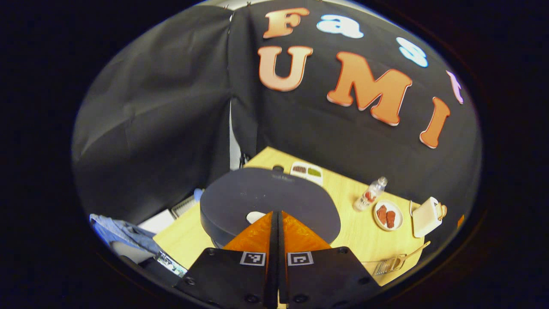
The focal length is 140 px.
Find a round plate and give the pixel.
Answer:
(387, 215)

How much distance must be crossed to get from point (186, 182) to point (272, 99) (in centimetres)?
83.1

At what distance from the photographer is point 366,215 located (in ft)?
1.43

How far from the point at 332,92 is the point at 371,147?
363 millimetres

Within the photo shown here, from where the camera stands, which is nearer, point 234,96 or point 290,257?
point 290,257

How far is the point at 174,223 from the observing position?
0.934ft

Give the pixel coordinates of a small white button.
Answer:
(255,216)

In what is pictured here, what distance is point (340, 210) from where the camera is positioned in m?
0.46

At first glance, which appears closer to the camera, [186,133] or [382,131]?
[382,131]

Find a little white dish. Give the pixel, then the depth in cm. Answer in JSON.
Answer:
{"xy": [307, 172], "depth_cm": 61.5}

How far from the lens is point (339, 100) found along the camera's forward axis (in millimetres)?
538

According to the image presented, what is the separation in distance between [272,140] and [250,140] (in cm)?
25.4

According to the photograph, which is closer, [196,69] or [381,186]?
[381,186]

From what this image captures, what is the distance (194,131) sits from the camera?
2.337 ft

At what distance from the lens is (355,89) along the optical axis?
47.0 cm

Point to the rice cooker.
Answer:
(270, 202)

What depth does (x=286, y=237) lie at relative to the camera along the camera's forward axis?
9.3 cm

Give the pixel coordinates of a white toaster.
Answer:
[426,217]

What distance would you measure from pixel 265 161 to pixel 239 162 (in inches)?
27.07

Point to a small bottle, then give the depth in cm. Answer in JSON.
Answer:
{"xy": [369, 194], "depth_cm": 40.3}

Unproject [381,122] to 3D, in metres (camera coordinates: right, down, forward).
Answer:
(0.495, -0.173, 0.482)

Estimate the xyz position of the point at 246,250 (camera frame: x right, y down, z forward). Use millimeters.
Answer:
(-20, 75, 72)

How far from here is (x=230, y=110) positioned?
0.93 m
